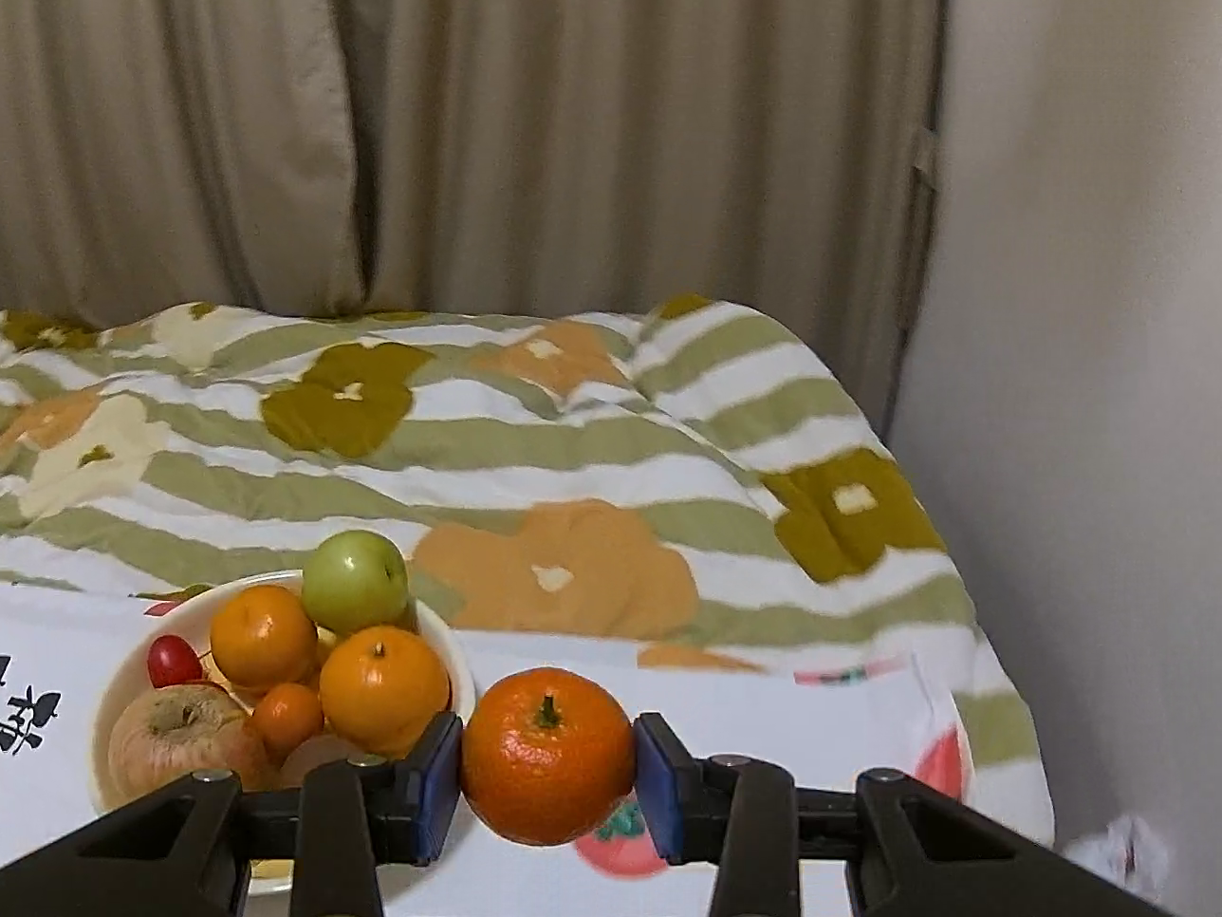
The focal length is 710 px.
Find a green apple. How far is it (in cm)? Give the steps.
Location: (354, 588)
Edge pixels: (302, 596), (405, 566)
Size in pixels = sqrt((405 - 302)**2 + (596 - 566)**2) = 107 px
True size ~ 5.5 cm
Distance = focal length * true size / size in pixels = 710 * 5.5 / 107 = 36.5 cm
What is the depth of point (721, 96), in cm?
101.8
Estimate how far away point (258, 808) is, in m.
0.092
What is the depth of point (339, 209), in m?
1.048
